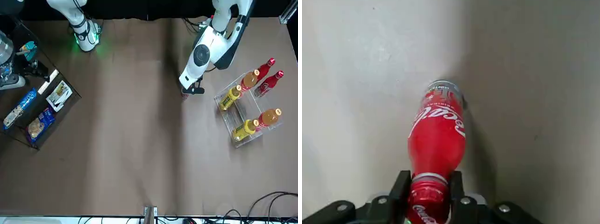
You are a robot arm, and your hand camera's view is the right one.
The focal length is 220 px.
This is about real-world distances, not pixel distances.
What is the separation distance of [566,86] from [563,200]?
0.623 ft

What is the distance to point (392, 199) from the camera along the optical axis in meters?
0.11

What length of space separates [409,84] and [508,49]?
0.13m

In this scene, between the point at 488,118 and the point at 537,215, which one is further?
the point at 537,215

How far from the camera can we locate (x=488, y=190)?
0.36 meters

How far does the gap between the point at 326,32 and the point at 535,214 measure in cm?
41.0

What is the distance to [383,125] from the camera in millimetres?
320

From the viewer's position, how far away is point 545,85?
0.28 metres

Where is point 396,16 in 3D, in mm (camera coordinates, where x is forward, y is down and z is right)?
(257, -112, -63)

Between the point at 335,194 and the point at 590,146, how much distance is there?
414 mm

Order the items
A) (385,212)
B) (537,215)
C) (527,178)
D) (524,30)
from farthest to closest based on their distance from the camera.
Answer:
(537,215) → (527,178) → (524,30) → (385,212)

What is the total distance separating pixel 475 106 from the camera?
29.9 centimetres

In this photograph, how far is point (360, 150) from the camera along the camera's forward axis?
1.122 feet

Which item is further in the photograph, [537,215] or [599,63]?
[537,215]

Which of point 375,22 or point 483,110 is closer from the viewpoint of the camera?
point 375,22

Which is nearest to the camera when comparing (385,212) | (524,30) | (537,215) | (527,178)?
(385,212)

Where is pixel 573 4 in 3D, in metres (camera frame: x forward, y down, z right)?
(0.243, -0.115, 0.131)

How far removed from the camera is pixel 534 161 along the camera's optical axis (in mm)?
329

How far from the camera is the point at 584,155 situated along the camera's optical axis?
31.9cm

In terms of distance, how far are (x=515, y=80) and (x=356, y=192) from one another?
320 mm

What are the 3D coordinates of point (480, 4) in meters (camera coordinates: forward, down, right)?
(0.247, -0.119, 0.032)

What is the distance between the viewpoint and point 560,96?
0.937ft

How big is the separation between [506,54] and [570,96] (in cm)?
9.9
